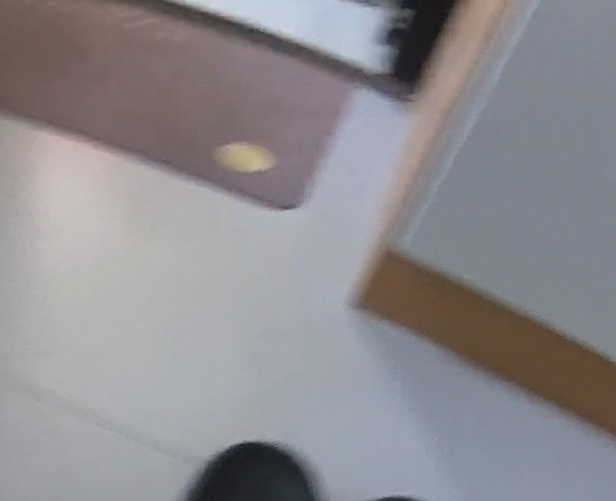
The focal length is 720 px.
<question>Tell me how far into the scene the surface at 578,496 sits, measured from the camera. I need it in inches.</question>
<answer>Roughly 23.6 in.</answer>
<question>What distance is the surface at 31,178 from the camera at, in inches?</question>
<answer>It's 26.6 in away.</answer>
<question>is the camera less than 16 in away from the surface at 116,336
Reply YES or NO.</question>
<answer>NO</answer>
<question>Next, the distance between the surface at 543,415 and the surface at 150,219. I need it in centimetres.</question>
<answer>43.0 cm or so.</answer>
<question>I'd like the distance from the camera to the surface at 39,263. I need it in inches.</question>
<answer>23.4 in or so.</answer>
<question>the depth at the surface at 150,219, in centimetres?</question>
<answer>Looks like 67.9 cm.</answer>
